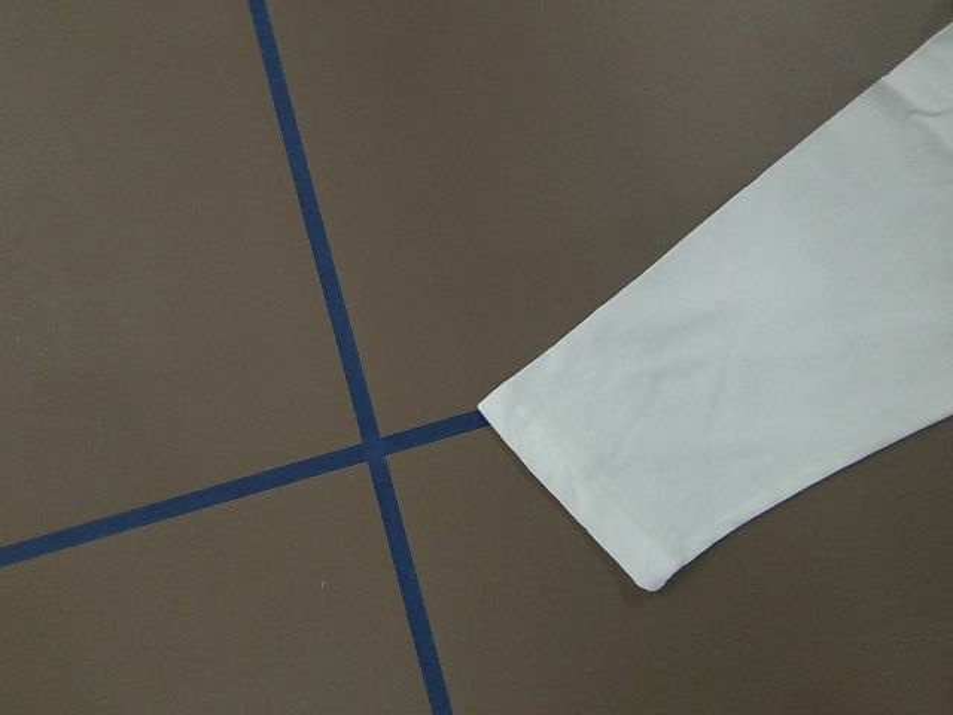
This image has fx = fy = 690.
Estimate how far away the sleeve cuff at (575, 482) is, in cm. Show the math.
Physical size ≈ 12.8 cm
Edge pixels: (493, 394), (666, 578)
Size in pixels = √((666 - 493)² + (578 - 394)²) = 253 px
Depth = focal length · physical size / size in pixels = 690 · 12.8 / 253 = 34.9 cm
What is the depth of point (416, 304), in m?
0.378
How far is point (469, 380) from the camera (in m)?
0.370
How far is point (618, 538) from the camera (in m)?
0.355
